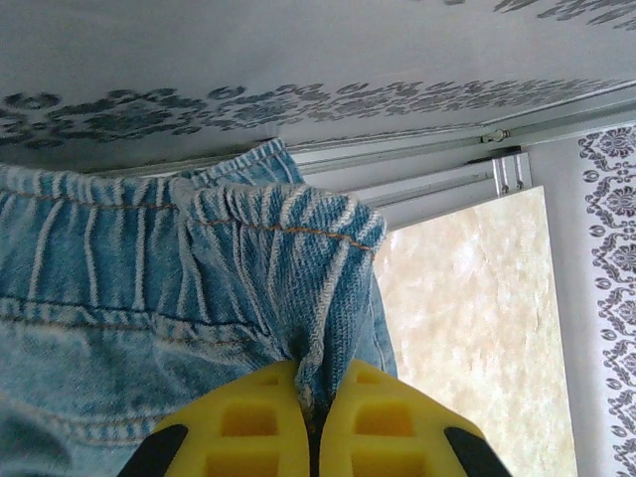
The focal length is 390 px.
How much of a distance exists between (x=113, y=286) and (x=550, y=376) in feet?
1.543

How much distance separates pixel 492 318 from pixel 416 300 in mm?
111

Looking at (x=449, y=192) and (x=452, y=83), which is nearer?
(x=452, y=83)

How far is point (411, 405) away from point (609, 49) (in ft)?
0.715

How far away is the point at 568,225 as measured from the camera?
434mm

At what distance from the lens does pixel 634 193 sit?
38.1 centimetres

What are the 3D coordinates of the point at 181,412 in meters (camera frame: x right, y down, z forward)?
(-0.023, 0.030, 0.068)

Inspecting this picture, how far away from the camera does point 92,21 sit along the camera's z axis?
77mm

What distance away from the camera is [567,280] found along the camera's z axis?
0.450 m

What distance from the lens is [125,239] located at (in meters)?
0.199

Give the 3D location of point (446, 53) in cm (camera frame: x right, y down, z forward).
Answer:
(5.1, -7.1, 14.6)

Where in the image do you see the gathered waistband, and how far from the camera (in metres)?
(268, 230), 0.090 metres

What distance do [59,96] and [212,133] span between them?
0.098 m

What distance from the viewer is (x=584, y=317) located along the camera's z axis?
445 mm

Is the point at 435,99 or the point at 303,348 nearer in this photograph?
the point at 303,348

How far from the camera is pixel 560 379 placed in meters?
0.459

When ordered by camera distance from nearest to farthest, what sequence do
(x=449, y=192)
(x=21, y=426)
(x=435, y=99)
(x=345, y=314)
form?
(x=345, y=314) < (x=21, y=426) < (x=435, y=99) < (x=449, y=192)

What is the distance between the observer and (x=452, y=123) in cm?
38.2
